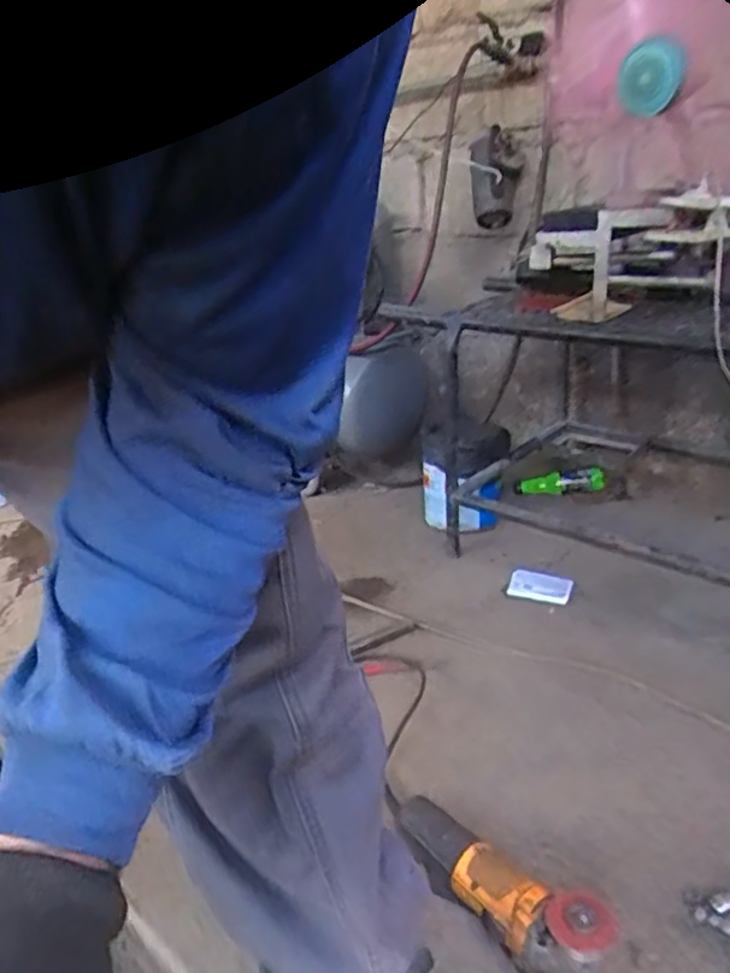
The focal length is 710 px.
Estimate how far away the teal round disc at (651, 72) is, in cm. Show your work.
Opposite edges: (651, 36), (651, 118)
True span ≈ 8.6 cm
Span in pixels = 118 - 36 = 82 px
Depth = focal length × true span / span in pixels = 710 × 8.6 / 82 = 74.5 cm
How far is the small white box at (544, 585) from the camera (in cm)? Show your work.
Opposite edges: (509, 581), (572, 593)
True span ≈ 11.8 cm
Span in pixels = √((572 - 509)² + (593 - 581)²) = 64 px
Depth = focal length × true span / span in pixels = 710 × 11.8 / 64 = 130.9 cm
